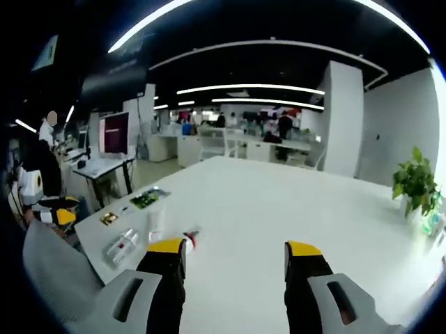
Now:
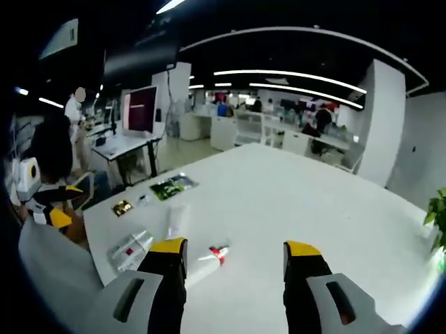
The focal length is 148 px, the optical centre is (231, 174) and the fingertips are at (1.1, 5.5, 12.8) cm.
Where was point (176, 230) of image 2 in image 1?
[157, 229]
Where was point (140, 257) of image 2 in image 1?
[130, 250]
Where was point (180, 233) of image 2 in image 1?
[160, 231]
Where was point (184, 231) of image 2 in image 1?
[163, 228]
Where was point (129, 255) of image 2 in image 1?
[121, 248]
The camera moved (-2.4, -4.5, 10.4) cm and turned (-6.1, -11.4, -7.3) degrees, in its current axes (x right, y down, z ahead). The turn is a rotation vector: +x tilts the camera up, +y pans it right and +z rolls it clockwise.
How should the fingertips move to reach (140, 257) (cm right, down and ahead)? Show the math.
In image 1: (130, 250)
Lens distortion: too large to triangulate
Depth: about 23.1 cm
Right of the camera: about -19.4 cm
Down from the camera: about 17.7 cm
Offset = (right, down, depth) - fingertips = (-19.4, 17.7, 23.1) - (1.1, 5.5, 12.8) = (-20.5, 12.2, 10.3) cm
Would closing now pinch that exact spot? no
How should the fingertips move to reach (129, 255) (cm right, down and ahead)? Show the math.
In image 1: (121, 248)
Lens distortion: too large to triangulate
Depth: about 21.1 cm
Right of the camera: about -20.7 cm
Down from the camera: about 16.4 cm
Offset = (right, down, depth) - fingertips = (-20.7, 16.4, 21.1) - (1.1, 5.5, 12.8) = (-21.8, 10.9, 8.3) cm
Would closing now pinch that exact spot? no
